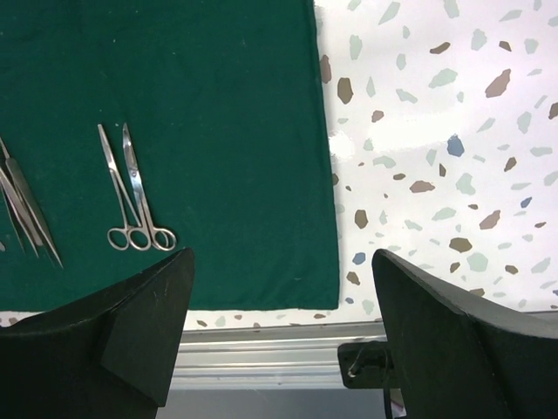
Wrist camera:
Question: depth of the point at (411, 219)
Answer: 322 mm

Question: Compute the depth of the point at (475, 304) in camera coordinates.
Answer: 86 mm

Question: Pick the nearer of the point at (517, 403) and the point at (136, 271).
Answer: the point at (517, 403)

